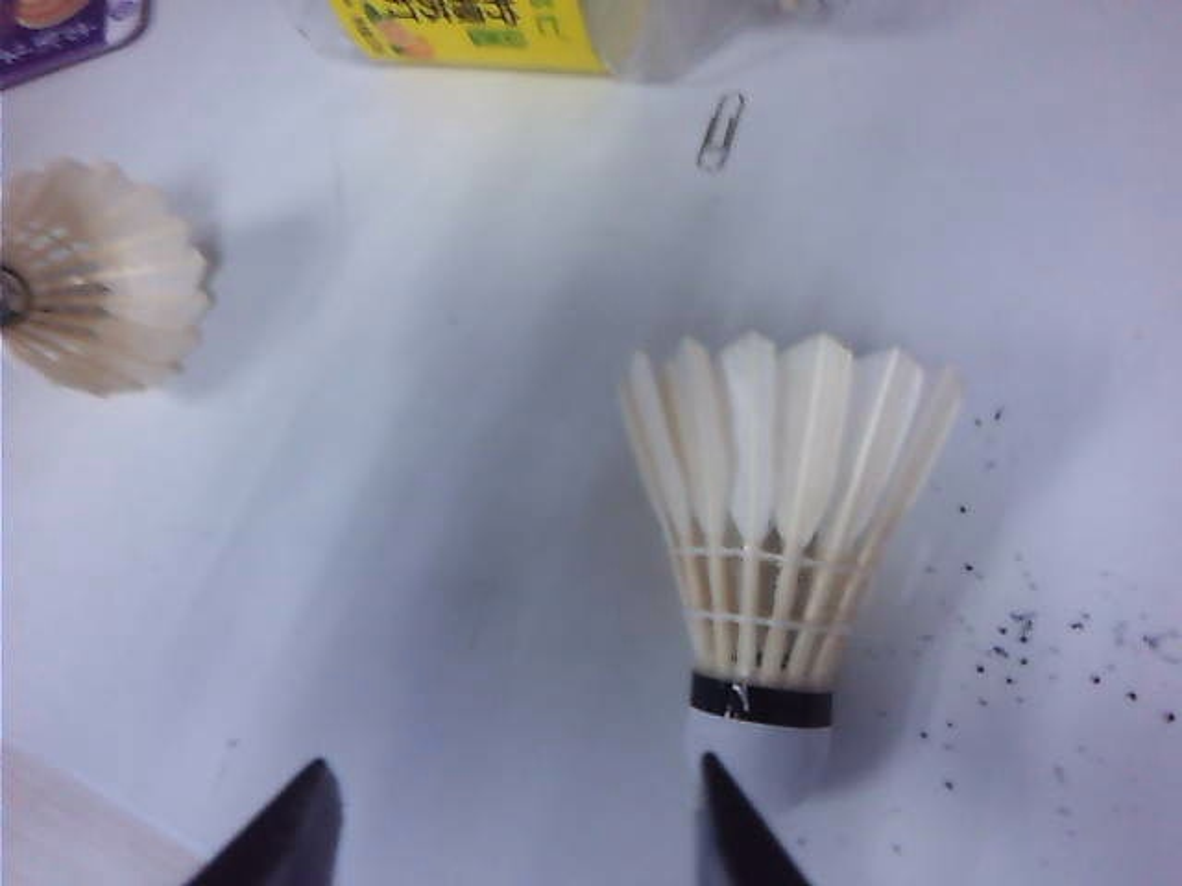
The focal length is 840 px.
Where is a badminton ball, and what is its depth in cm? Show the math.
Pixel: (104, 303)
Endpoints: (104, 165), (104, 394)
Apparent size = 394 - 165 = 229 px
True size ≈ 6.3 cm
Distance from the camera = focal length × true size / apparent size = 840 × 6.3 / 229 = 23.1 cm
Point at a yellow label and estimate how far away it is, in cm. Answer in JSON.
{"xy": [446, 32], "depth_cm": 25.3}
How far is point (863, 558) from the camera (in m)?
0.153
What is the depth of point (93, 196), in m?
0.234
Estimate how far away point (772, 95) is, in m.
0.243
